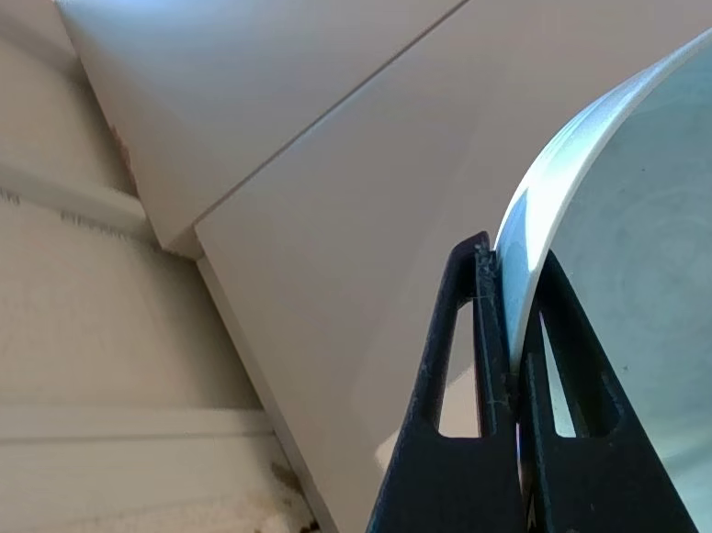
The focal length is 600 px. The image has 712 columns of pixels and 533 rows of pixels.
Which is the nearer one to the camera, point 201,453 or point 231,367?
point 201,453

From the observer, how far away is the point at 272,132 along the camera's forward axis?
20.12 inches

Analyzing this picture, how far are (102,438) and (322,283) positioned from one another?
17.0cm

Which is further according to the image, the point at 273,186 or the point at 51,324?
the point at 273,186

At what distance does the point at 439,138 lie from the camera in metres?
0.436

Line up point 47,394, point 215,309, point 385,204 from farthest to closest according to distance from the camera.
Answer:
point 215,309, point 385,204, point 47,394

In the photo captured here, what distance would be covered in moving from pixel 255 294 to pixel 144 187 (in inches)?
6.58

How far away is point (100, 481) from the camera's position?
13.46 inches

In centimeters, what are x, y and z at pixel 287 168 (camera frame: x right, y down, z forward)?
(-5.3, -7.8, 49.4)

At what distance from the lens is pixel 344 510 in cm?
39.2

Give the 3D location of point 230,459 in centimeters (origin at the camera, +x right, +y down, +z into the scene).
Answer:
(-8.3, 13.1, 41.6)

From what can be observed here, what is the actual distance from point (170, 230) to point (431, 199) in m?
0.236

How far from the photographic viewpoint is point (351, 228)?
1.477 ft

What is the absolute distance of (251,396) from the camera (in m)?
0.498

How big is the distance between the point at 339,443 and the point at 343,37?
0.324m

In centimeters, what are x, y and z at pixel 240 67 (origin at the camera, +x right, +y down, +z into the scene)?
(-9.8, -17.4, 54.8)

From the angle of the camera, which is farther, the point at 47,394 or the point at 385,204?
the point at 385,204

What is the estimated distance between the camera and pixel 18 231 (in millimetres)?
428

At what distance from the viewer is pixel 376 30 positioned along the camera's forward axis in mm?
489

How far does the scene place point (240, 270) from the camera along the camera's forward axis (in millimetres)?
487

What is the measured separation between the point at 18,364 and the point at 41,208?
14.7 centimetres

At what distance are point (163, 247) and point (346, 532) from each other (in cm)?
28.6

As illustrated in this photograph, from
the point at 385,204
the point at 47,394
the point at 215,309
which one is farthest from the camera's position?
the point at 215,309
